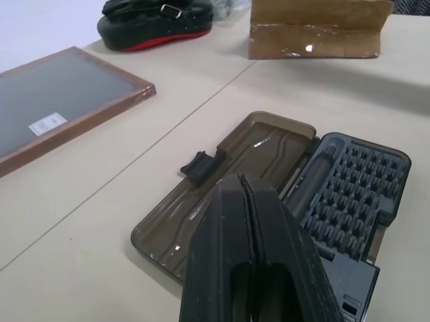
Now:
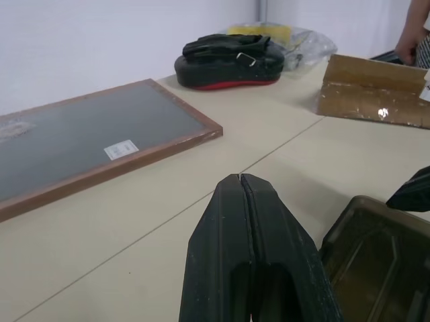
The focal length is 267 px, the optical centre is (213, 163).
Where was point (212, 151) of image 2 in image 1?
[146, 111]
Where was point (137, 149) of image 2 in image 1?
[65, 121]
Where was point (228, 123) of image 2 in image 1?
[161, 81]
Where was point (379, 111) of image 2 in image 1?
[306, 48]
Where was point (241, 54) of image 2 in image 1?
[165, 5]
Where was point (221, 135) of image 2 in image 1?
[154, 93]
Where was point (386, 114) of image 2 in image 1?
[313, 49]
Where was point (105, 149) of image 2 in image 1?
[30, 126]
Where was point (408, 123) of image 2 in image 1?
[333, 55]
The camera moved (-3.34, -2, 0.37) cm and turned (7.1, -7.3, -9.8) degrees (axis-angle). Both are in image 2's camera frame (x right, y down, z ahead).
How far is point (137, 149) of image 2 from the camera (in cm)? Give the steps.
In image 1: (65, 121)
Lens distortion: small
With the camera's turn undone = (65, 121) rotated by (-7.1, 7.3, 9.8) degrees = (114, 136)
Parallax in x = 114 - 137 = -23 px
Pixels from centre = 114 - 213 = -99 px
Depth = (focal length × move right - pixels from centre × move ahead) / parallax = (267 × (-3.34) - (-99) × 0.37) / (-23) = (-891.78 - (-36.63)) / (-23) = -855.15 / (-23) = 37.2 cm
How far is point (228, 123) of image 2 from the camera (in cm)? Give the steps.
In image 1: (161, 81)
Lens distortion: small
With the camera's turn undone = (161, 81) rotated by (-7.1, 7.3, 9.8) degrees = (208, 112)
Parallax in x = 208 - 228 = -20 px
Pixels from centre = 208 - 213 = -5 px
Depth = (focal length × move right - pixels from centre × move ahead) / parallax = (267 × (-3.34) - (-5) × 0.37) / (-20) = (-891.78 - (-1.85)) / (-20) = -889.93 / (-20) = 44.5 cm
